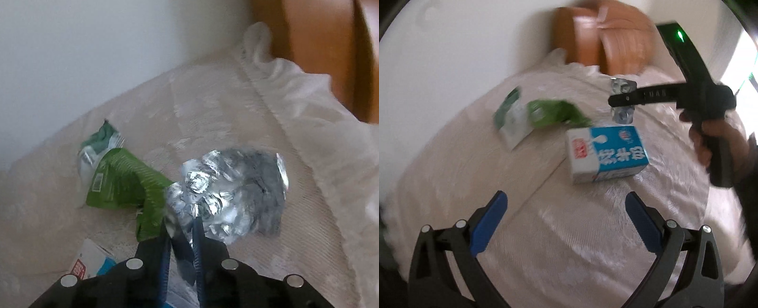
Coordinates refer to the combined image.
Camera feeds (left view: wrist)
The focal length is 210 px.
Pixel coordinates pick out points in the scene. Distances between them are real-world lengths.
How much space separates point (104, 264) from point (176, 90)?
24.7 centimetres

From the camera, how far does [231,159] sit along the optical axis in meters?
0.114

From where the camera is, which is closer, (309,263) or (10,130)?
(309,263)

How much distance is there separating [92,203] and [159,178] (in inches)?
2.91

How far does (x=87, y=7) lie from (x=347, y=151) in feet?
1.164

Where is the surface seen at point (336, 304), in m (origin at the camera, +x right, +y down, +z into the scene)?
(0.103, 0.098, 0.089)

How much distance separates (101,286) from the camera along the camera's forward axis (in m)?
0.058

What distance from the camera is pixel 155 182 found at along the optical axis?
0.167 metres

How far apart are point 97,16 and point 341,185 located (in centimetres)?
35.5

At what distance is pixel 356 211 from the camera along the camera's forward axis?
0.368 ft

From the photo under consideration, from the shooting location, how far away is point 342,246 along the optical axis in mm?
110

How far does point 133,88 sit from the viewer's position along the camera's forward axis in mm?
351

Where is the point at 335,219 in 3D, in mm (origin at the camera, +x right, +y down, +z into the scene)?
(108, 45, 123)

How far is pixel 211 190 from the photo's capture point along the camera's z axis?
0.112m

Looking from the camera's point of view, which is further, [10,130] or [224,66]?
[10,130]

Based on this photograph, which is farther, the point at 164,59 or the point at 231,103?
the point at 164,59

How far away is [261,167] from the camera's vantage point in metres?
0.115
